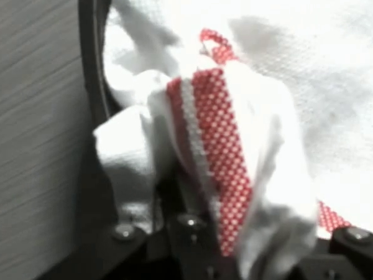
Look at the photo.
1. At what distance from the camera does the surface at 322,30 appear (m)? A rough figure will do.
0.18 m
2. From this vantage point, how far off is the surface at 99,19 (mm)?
154 mm
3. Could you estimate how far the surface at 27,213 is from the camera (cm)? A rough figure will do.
24 cm
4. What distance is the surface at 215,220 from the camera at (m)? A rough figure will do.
0.13 m
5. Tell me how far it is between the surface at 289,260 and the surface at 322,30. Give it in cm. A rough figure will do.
10 cm
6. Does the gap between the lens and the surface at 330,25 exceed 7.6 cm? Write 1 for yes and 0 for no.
1
